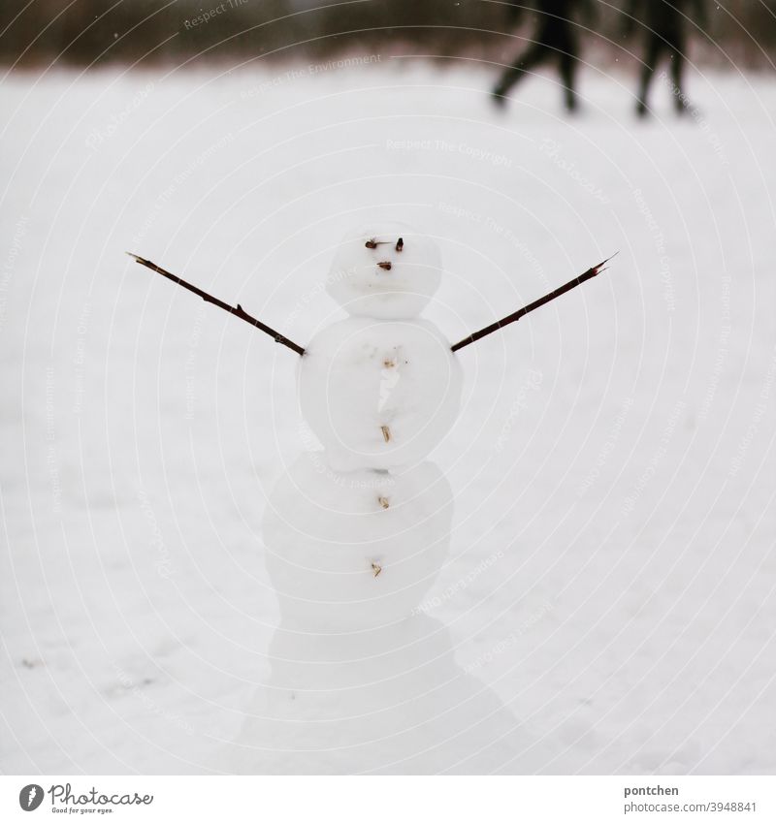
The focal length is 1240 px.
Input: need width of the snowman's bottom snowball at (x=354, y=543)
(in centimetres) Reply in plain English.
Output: The real-world width of the snowman's bottom snowball at (x=354, y=543) is close to 13.3 centimetres.
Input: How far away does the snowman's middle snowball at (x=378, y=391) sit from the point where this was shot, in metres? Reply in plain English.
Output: From the lens, the snowman's middle snowball at (x=378, y=391) is about 0.849 metres away.
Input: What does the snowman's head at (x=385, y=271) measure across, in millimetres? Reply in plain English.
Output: The real width of the snowman's head at (x=385, y=271) is roughly 78 millimetres.
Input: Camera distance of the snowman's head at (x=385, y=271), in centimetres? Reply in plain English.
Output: From where the picture was taken, the snowman's head at (x=385, y=271) is about 83.9 centimetres away.
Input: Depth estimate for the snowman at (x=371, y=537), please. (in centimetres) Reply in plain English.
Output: Seen from the camera, the snowman at (x=371, y=537) lies at a depth of 90.0 centimetres.
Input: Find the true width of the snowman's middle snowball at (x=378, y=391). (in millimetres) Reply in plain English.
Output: Side to side, the width of the snowman's middle snowball at (x=378, y=391) is about 111 millimetres.
